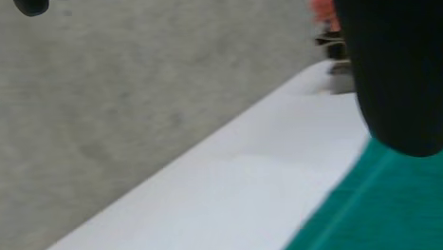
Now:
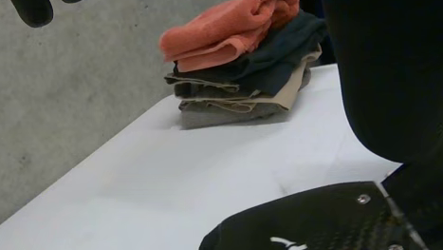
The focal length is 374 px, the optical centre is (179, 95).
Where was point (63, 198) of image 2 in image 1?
[210, 154]
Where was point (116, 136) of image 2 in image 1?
[260, 102]
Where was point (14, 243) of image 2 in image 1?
[168, 189]
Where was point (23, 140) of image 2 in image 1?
[174, 100]
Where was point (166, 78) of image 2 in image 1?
[316, 39]
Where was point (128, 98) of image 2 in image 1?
[273, 65]
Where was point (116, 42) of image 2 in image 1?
[261, 8]
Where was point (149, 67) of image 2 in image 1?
[295, 33]
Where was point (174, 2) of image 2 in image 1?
out of view
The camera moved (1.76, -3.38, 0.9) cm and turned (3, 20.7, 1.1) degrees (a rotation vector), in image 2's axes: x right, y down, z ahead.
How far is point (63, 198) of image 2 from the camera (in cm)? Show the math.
In image 1: (210, 154)
Lens distortion: small
Corrected for the turn = (210, 154) rotated by (-3, -20.7, -1.1) degrees = (73, 178)
Parallax in y = 178 − 198 = -20 px
Pixels from centre = 178 − 95 = 83 px
Depth = (focal length × move down − pixels from centre × move ahead) ÷ parallax = (374 × (-3.38) − 83 × 0.9) ÷ (-20) = (-1264.12 − 74.7) ÷ (-20) = -1338.82 ÷ (-20) = 66.9 cm
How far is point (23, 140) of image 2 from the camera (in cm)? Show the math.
In image 1: (174, 100)
Lens distortion: small
Corrected for the turn = (174, 100) rotated by (-3, -20.7, -1.1) degrees = (32, 122)
Parallax in y = 122 − 140 = -18 px
Pixels from centre = 122 − 95 = 27 px
Depth = (focal length × move down − pixels from centre × move ahead) ÷ parallax = (374 × (-3.38) − 27 × 0.9) ÷ (-18) = (-1264.12 − 24.3) ÷ (-18) = -1288.42 ÷ (-18) = 71.6 cm
